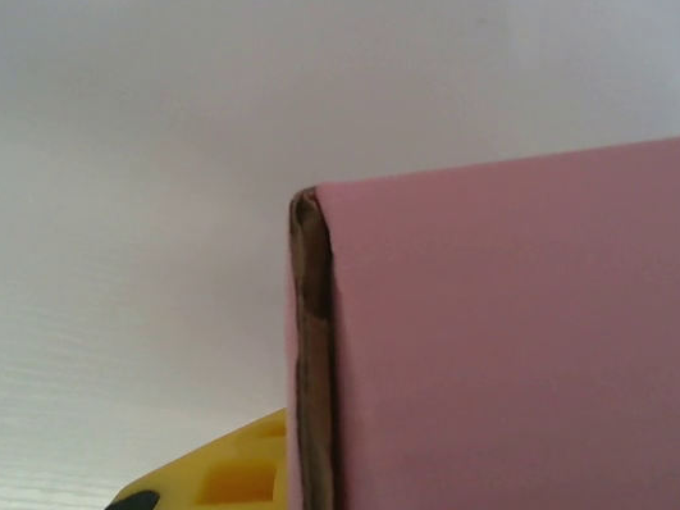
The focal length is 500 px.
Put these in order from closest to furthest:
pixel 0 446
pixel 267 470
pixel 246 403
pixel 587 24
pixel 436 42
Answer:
pixel 267 470 < pixel 0 446 < pixel 246 403 < pixel 436 42 < pixel 587 24

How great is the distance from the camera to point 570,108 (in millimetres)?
409

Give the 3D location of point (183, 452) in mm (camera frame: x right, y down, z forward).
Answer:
(-82, 104, 263)

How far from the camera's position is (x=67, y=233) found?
0.793ft

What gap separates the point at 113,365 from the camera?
0.249 meters

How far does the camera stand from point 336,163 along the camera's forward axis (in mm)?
310

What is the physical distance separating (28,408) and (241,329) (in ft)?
0.351

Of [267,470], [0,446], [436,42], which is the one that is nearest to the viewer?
[267,470]

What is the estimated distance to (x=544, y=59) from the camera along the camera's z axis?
398 mm

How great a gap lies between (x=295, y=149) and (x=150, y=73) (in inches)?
3.50

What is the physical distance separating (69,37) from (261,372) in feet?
0.660

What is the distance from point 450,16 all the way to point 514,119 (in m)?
0.090

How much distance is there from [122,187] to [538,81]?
12.55 inches

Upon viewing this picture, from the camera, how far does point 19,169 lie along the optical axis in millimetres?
233

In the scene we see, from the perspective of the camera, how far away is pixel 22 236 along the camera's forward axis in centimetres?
23.3

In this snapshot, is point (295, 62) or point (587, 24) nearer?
point (295, 62)

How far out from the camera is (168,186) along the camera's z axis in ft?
0.866

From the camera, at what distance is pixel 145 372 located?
256 mm

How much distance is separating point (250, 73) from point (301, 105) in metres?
0.035

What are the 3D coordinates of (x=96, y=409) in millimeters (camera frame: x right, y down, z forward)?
(-120, 76, 245)

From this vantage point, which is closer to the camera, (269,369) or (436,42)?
(269,369)

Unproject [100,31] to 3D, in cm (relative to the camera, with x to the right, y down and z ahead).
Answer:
(-12.3, -11.5, 25.1)

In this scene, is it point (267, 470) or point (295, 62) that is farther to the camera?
point (295, 62)
